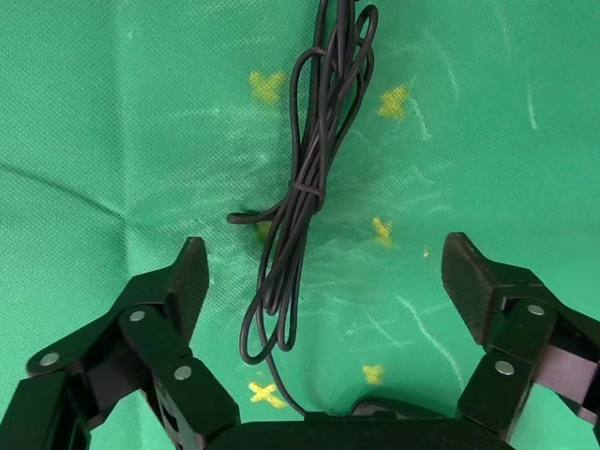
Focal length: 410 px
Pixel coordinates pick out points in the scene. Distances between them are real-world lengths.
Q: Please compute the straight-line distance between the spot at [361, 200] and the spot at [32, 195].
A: It comes to 13.7 cm.
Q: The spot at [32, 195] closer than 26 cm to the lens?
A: Yep
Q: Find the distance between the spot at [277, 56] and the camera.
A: It's roughly 16.4 cm from the lens.
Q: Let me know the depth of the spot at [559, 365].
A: It's roughly 10.0 cm from the lens.
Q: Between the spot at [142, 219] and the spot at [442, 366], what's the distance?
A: About 17.4 cm.
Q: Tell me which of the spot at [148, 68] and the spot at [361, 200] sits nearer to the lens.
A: The spot at [148, 68] sits closer.
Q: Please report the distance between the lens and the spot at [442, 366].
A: Depth: 22.5 cm.
